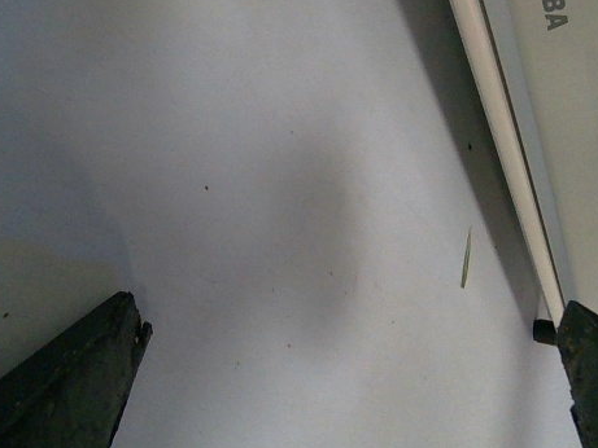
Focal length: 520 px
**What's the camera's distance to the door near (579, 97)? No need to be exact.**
~176mm

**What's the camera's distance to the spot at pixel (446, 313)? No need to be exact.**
~240mm

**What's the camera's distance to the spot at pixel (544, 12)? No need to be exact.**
~156mm

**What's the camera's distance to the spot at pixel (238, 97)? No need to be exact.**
~121mm

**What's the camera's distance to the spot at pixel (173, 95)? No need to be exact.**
~106mm

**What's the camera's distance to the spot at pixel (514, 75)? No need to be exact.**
~178mm

